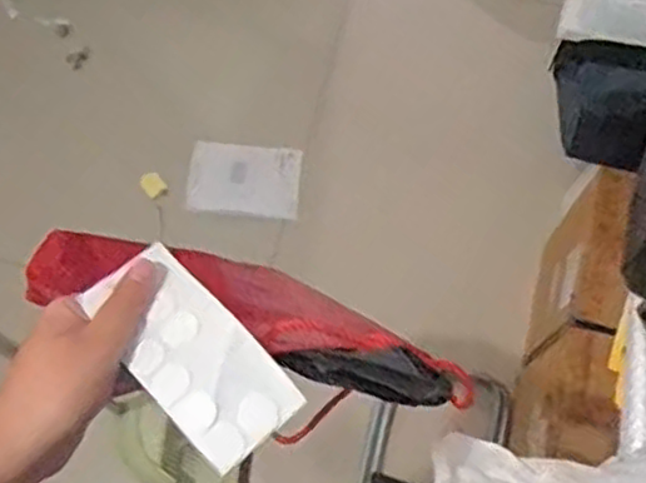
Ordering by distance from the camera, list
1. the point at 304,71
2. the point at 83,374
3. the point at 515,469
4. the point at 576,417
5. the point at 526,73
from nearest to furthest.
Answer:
the point at 83,374, the point at 515,469, the point at 576,417, the point at 526,73, the point at 304,71

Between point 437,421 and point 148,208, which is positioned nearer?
point 437,421

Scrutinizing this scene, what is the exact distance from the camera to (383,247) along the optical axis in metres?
1.749

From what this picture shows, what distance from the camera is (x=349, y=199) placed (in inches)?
67.95

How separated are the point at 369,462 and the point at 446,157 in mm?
705

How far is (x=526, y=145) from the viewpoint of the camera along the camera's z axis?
5.895 ft

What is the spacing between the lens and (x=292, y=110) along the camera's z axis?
2.065 m

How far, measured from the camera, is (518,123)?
1796 millimetres

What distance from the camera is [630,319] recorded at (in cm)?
91.6

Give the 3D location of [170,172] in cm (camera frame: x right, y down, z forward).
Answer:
(-38.2, -17.4, 208.1)

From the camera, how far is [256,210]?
158.0cm

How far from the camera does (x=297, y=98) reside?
6.753ft

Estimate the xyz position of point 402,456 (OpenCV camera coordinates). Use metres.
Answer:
(0.135, 0.363, 1.402)

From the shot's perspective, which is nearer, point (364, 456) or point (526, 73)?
point (364, 456)

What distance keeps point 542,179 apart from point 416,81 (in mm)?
348

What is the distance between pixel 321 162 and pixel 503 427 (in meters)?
0.643

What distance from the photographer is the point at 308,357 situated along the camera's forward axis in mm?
474

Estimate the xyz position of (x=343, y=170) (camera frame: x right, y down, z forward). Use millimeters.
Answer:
(43, -147, 1716)

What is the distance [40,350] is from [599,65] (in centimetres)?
101.8

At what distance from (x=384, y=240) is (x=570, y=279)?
0.575 meters

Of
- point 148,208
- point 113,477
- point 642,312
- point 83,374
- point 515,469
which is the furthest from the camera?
point 148,208

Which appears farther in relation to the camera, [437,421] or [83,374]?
[437,421]

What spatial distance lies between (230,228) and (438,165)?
49.4cm
